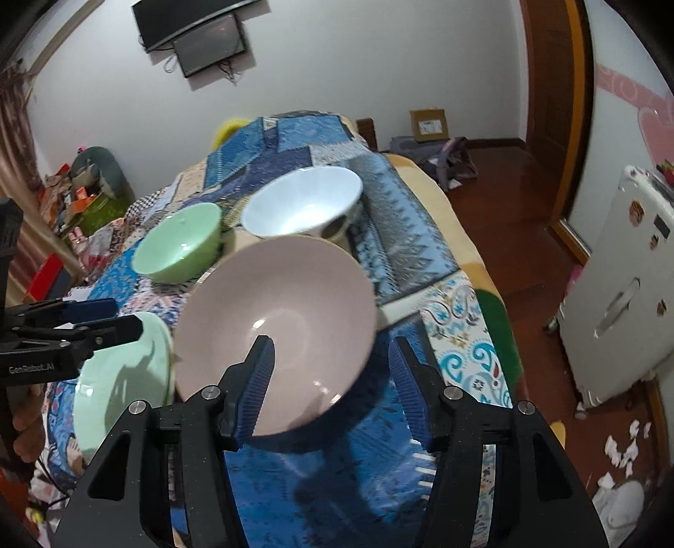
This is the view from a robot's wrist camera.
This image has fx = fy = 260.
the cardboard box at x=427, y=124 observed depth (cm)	116.6
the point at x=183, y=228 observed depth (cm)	35.4
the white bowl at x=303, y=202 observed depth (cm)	33.8
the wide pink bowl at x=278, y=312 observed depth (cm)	22.9
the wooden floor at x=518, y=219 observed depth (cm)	105.2
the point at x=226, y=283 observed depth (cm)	21.9
